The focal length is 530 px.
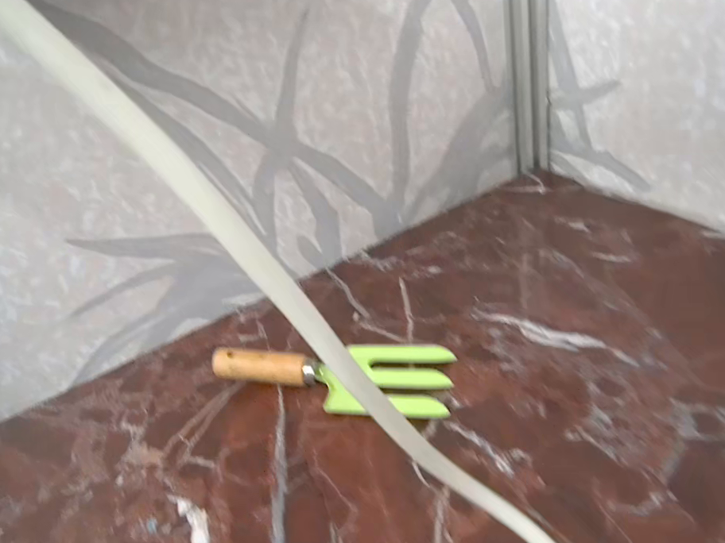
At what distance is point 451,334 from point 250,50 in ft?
0.999

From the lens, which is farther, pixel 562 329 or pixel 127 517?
pixel 562 329

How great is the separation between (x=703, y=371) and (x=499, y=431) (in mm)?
135

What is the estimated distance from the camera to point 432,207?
65.3 cm

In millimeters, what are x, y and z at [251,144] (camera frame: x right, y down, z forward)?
(-112, -116, 532)

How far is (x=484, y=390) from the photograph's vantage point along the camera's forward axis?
377 mm

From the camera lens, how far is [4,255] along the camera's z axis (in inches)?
18.29

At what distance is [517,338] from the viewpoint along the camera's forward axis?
0.413m

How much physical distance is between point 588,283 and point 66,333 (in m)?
0.484

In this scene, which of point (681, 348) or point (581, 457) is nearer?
point (581, 457)

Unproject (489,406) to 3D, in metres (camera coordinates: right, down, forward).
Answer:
(0.085, 0.086, 0.363)

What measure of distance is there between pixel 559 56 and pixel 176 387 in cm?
50.1

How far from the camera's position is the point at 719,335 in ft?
1.234

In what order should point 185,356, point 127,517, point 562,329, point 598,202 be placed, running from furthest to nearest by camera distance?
point 598,202 → point 185,356 → point 562,329 → point 127,517

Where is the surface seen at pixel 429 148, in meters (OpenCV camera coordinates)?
(0.074, -0.128, 0.623)

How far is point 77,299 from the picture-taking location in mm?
504

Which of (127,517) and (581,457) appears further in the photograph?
(127,517)

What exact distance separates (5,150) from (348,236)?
33.9 cm

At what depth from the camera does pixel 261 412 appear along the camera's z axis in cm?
40.4

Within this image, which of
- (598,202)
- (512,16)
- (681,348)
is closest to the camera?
(681,348)

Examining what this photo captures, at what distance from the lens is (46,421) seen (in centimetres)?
45.2

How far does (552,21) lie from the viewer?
23.12 inches

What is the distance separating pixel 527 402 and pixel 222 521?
0.698ft
